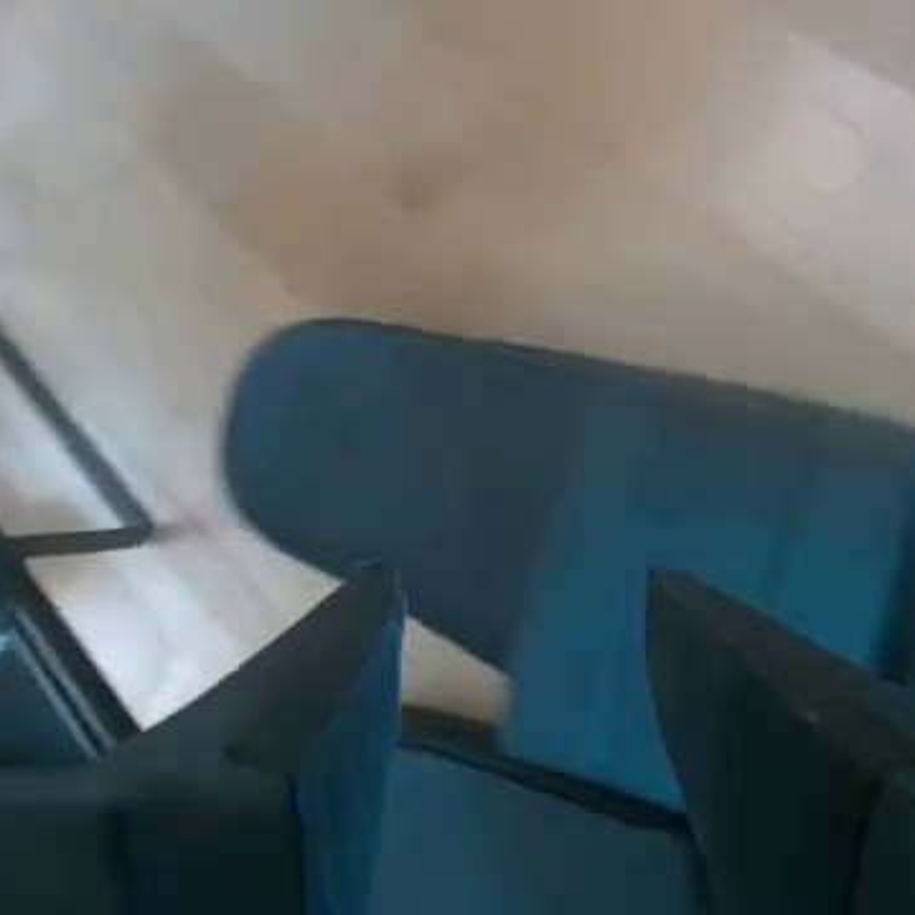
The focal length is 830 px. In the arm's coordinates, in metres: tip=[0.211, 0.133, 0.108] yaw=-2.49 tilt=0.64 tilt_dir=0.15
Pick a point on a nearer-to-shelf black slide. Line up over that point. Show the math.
Nearer-to-shelf black slide: pixel (667, 537)
Going straight down, the gripper lands at: (723, 518)
Gap right in the image ~ -0.011 m
Gap up in the image ~ -0.005 m
Image right, in the arm's axes = (cos(yaw), sin(yaw)) = (cos(-2.49), sin(-2.49)) = (-0.795, -0.606)
Image up, in the arm's axes = (-sin(yaw), cos(yaw)) = (0.606, -0.795)
Move = gap right * image right + gap up * image up = -0.011 * (-0.795, -0.606) + (-0.005) * (0.606, -0.795) = (0.006, 0.011) m
Goal = tip + move = (0.211, 0.133) + (0.006, 0.011) = (0.217, 0.144) m
Distance to move = sqrt(0.006**2 + 0.011**2) = 0.013 m
Lined up to begin with (within 0.02 m)? 0.013 < 0.02, so yes
